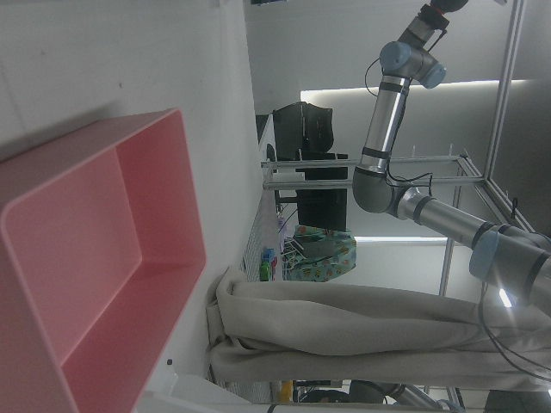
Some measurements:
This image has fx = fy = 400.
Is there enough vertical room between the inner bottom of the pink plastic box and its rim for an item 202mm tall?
no

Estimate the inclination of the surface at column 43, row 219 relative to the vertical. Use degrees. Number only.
89

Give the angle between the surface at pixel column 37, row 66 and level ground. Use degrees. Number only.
0

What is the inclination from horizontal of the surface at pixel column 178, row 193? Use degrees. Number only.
89

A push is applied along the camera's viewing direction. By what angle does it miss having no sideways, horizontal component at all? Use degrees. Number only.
82

